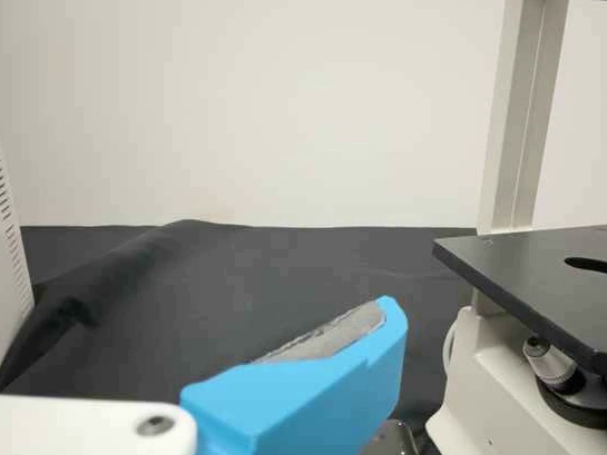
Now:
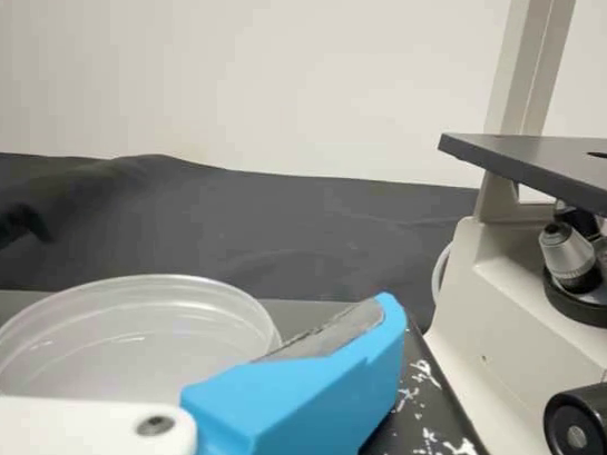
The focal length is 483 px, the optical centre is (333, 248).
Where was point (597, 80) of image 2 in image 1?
out of view
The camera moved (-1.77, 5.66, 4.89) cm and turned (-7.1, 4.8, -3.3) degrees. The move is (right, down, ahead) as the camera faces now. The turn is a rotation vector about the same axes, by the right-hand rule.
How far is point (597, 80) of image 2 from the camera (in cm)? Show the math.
Match in image 1: out of view, so can't triangulate
Depth ≈ 82.7 cm
